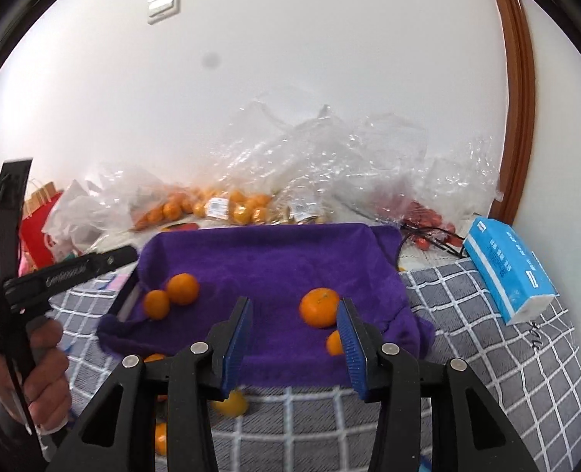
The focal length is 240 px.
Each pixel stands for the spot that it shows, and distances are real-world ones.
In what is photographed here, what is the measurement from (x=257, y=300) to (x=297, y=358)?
0.358ft

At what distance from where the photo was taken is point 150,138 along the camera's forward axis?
0.460m

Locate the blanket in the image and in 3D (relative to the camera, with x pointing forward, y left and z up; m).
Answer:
[463,327], at (0.199, -0.195, -0.102)

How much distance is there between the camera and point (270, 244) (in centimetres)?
34.4

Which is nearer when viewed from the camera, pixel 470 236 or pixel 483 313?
pixel 483 313

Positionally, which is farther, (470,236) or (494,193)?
(494,193)

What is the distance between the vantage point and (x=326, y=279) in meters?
0.287

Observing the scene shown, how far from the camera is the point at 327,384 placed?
174 millimetres

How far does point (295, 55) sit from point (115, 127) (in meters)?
0.477

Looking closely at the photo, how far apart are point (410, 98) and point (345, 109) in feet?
0.452

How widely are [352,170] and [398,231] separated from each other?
4.58 inches

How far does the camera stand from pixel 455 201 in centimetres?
35.9

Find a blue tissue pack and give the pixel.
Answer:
[509,266]

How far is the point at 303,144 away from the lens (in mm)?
392

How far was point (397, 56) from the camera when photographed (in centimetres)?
32.2

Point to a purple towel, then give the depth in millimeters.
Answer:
(275,258), 328 millimeters

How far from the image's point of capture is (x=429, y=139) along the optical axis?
40.1 cm

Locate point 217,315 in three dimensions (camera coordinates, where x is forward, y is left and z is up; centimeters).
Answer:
(24.9, 8.3, -8.9)

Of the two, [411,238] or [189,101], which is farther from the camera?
[189,101]

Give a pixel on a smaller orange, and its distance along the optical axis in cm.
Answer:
[333,344], 19.0 cm

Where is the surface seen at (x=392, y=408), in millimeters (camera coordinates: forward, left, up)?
(47, -27, -46)
